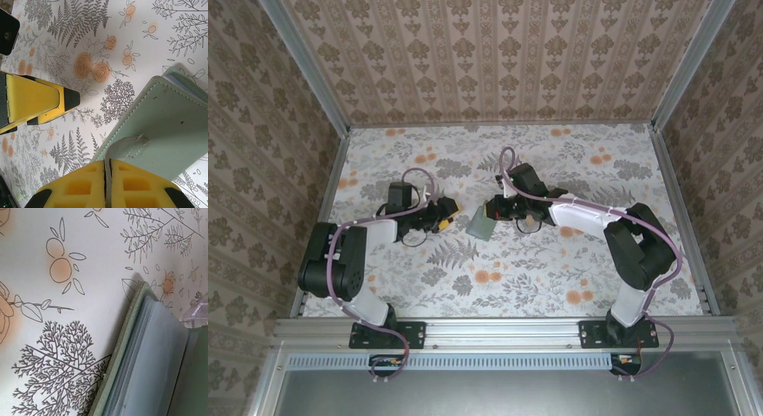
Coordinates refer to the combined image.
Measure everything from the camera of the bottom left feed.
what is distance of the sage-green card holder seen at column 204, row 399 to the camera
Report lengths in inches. Somewhere near 6.1 in.
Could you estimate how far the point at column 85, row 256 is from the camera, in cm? Somewhere near 14.4 cm.
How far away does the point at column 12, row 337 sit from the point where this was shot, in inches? Its depth is about 4.6 in.
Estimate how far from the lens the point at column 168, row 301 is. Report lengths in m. 0.212 m or so.
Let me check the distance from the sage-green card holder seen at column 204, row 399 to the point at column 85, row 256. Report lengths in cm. Approximately 10.7 cm.
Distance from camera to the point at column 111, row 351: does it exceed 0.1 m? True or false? true
